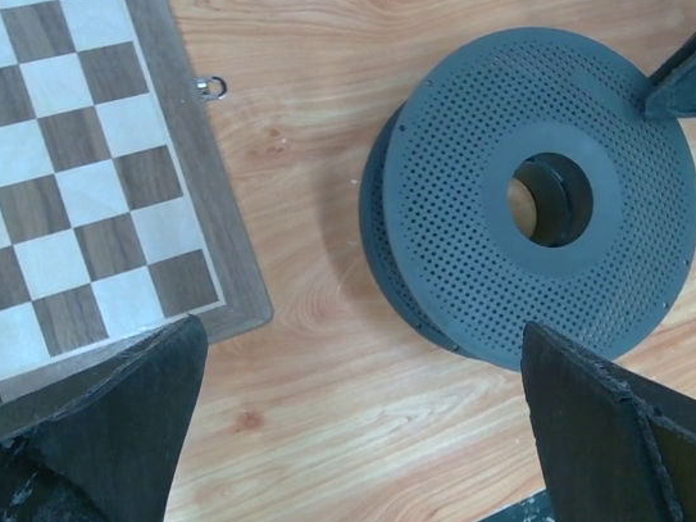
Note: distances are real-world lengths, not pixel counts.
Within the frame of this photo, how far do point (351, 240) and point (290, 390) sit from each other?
101 millimetres

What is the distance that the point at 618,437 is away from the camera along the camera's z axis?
0.092 meters

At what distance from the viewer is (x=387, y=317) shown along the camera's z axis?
14.03 inches

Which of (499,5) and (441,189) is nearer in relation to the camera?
(441,189)

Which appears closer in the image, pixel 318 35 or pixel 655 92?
pixel 655 92

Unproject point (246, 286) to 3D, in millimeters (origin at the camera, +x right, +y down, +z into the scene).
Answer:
(-57, 15, 315)

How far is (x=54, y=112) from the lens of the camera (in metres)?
0.301

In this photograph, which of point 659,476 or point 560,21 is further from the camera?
point 560,21

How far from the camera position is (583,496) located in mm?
105

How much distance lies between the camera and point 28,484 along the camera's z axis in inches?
2.86

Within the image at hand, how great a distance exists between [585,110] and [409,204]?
12.6 cm

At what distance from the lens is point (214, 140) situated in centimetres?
31.9

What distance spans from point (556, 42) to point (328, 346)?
22.8cm

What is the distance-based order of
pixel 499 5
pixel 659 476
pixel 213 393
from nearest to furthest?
1. pixel 659 476
2. pixel 213 393
3. pixel 499 5

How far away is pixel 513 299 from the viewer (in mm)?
303

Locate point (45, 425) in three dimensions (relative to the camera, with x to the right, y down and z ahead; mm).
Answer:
(-43, 23, 79)

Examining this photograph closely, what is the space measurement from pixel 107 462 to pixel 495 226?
9.80 inches

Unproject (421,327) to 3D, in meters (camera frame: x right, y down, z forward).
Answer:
(0.042, 0.038, 0.318)

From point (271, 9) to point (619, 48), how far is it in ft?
0.859

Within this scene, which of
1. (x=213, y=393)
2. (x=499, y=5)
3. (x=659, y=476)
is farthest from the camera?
(x=499, y=5)

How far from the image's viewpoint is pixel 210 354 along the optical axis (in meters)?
0.331

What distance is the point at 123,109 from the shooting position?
12.15 inches

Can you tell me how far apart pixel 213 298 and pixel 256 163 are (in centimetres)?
9.1
